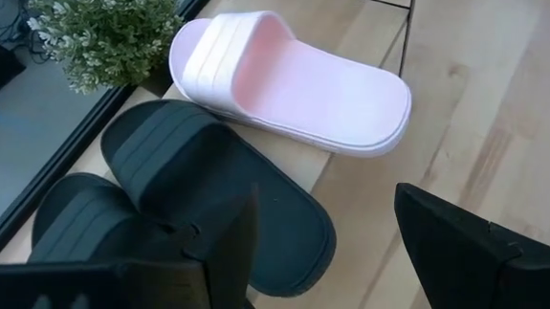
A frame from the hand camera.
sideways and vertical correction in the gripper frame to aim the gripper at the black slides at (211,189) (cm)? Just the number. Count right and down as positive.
[-6.9, 4.8]

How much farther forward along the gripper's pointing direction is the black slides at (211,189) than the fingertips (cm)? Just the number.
8.8

